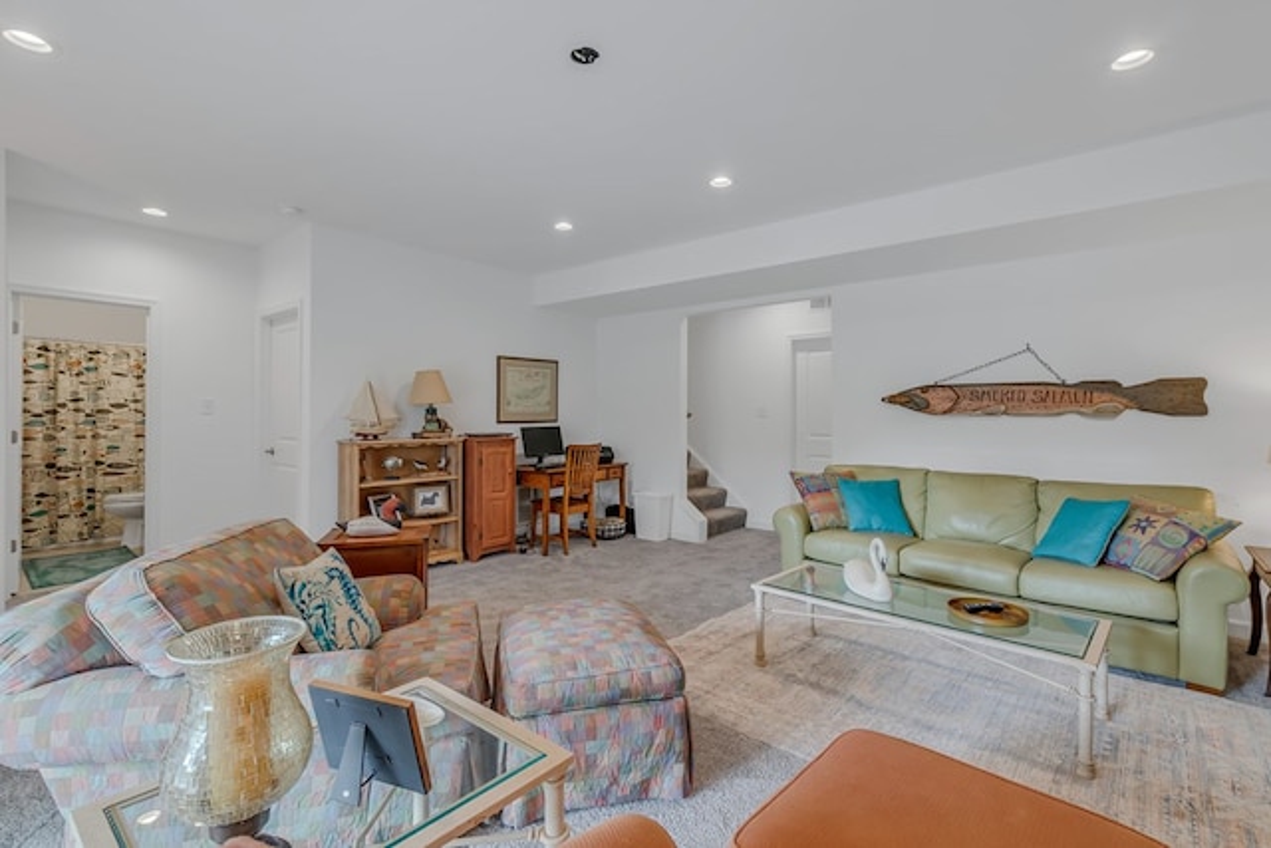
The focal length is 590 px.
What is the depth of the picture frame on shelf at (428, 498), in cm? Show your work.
Opposite edges: (412, 501), (449, 501)
Real size ≈ 29.8 cm
Apparent size = 449 − 412 = 37 px
Distance = focal length × real size ÷ apparent size = 590 × 29.8 ÷ 37 = 475.2 cm
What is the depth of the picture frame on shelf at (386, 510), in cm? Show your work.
Opposite edges: (368, 509), (405, 509)
Real size ≈ 21.8 cm
Apparent size = 405 − 368 = 37 px
Distance = focal length × real size ÷ apparent size = 590 × 21.8 ÷ 37 = 347.6 cm
